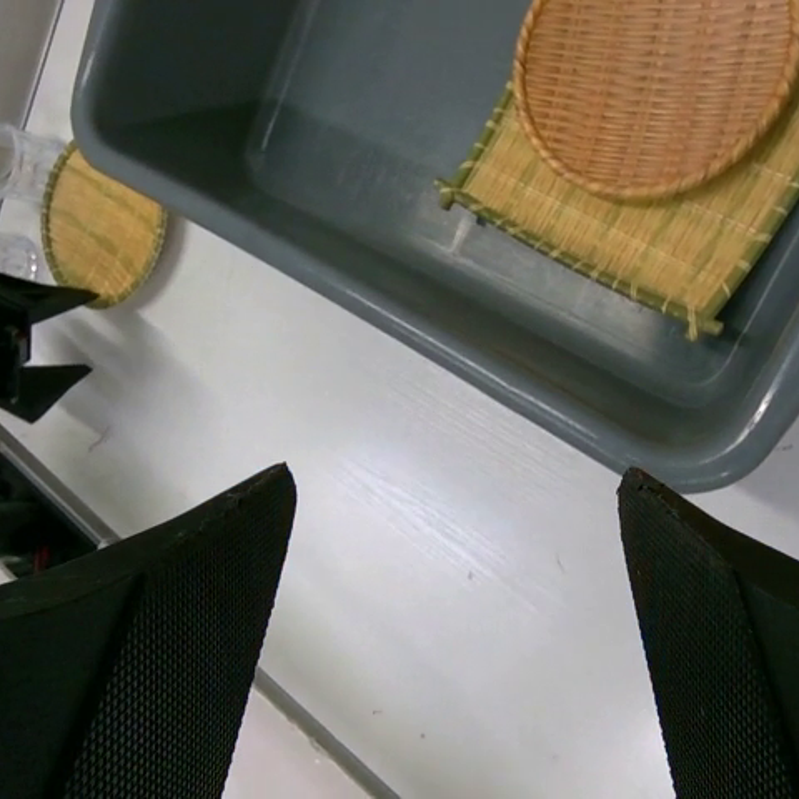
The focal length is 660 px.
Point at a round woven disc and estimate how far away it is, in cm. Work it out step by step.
Location: (641, 95)
Opposite edges: (516, 99), (788, 99)
Size in the image = 788 - 516 = 272 px
Actual size ≈ 16.7 cm
Distance = focal length * actual size / size in the image = 660 * 16.7 / 272 = 40.5 cm
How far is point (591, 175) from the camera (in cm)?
42.0
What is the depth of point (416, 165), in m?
0.502
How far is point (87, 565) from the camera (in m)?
0.090
